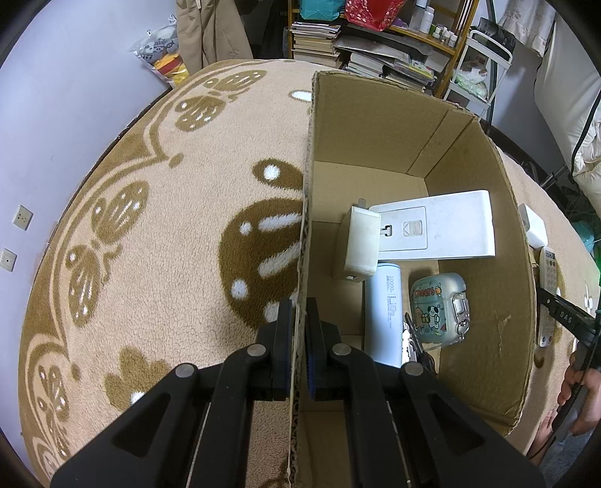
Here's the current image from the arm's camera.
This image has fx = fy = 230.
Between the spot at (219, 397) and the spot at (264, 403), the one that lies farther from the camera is the spot at (264, 403).
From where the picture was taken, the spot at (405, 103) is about 14.3 centimetres away.
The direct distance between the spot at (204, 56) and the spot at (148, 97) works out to 35.8 centimetres.
